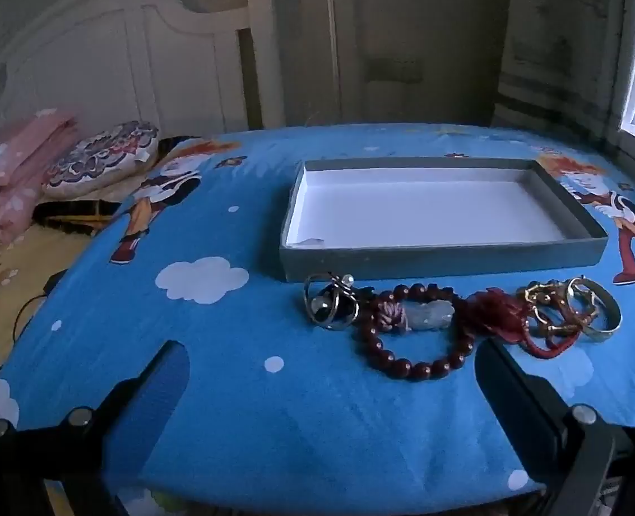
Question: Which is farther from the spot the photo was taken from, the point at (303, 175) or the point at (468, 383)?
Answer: point at (303, 175)

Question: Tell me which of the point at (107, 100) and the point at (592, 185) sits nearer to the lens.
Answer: point at (592, 185)

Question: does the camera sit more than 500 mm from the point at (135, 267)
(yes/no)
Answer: no

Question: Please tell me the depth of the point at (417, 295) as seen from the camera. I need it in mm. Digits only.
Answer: 244

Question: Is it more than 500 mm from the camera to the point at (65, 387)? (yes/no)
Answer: no

